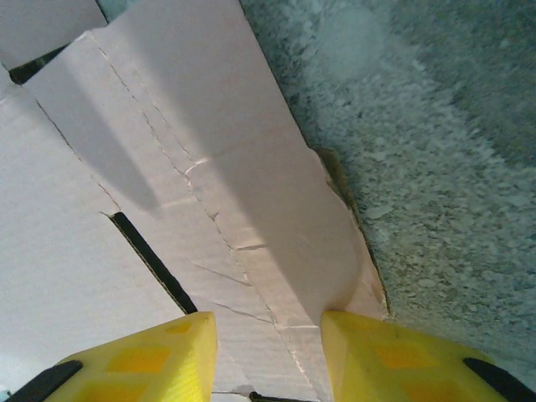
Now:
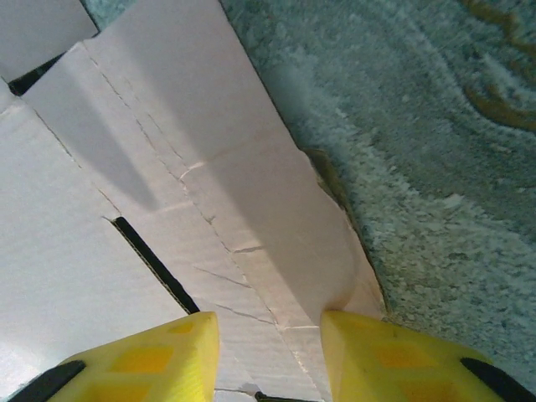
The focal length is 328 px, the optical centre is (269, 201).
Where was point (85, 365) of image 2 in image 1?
on the gripper
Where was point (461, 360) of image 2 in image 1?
on the gripper
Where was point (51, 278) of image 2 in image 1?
[59, 262]
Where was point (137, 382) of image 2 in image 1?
on the gripper
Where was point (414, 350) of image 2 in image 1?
on the gripper
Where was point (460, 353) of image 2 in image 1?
on the gripper
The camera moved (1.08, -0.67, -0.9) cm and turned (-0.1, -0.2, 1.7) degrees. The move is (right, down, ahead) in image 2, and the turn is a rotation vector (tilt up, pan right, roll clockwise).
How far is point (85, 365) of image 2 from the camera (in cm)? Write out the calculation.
In image 1: it moves with the camera, so can't triangulate
Depth ≈ 6.3 cm
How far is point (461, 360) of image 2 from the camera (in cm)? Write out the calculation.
In image 1: it moves with the camera, so can't triangulate
Depth ≈ 6.2 cm
